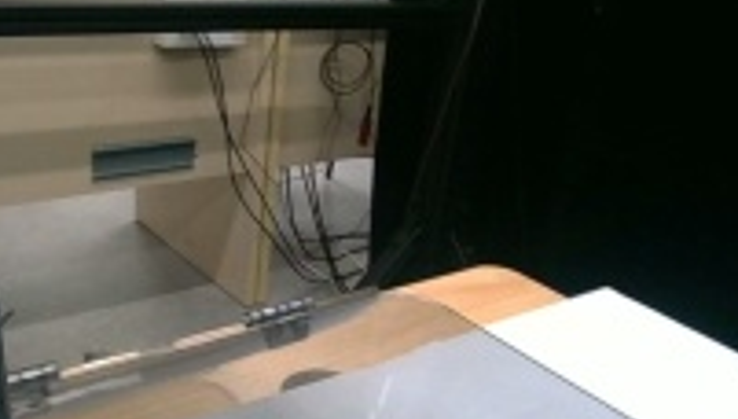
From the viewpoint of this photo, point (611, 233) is 1.5 meters away.
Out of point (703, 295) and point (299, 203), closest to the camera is point (703, 295).
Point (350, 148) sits 1.8 meters from the camera.
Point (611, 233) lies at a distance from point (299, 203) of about 0.7 meters.
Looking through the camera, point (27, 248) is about 1.9 meters away.
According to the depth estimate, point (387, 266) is 1.5 meters from the camera.
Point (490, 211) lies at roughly 1.6 meters from the camera.
